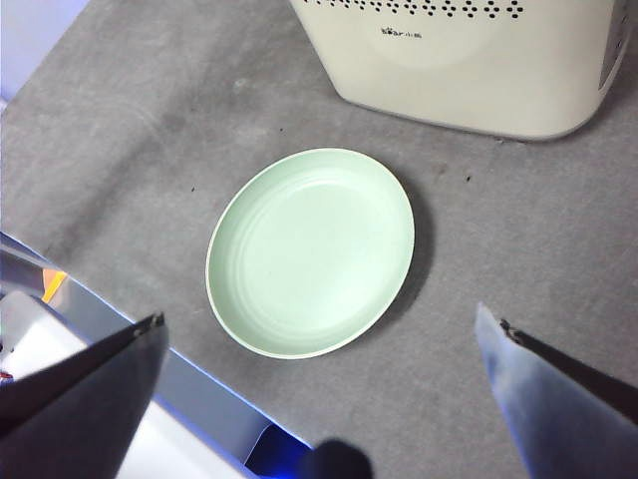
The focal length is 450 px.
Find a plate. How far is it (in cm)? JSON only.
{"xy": [311, 250], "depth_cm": 40.9}
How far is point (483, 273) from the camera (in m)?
0.352
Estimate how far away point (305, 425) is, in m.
0.357
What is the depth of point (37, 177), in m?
0.628
